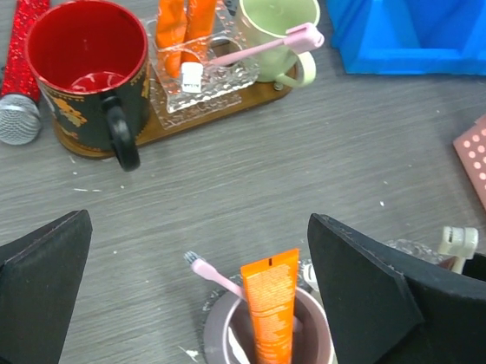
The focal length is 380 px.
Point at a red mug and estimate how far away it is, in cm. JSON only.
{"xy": [88, 41], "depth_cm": 37.8}
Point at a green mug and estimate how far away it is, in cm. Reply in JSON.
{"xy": [277, 2], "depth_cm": 43.1}
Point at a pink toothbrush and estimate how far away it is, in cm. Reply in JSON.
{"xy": [305, 39], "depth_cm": 30.9}
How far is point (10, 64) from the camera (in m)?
0.425
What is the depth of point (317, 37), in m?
0.311
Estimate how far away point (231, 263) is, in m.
0.401
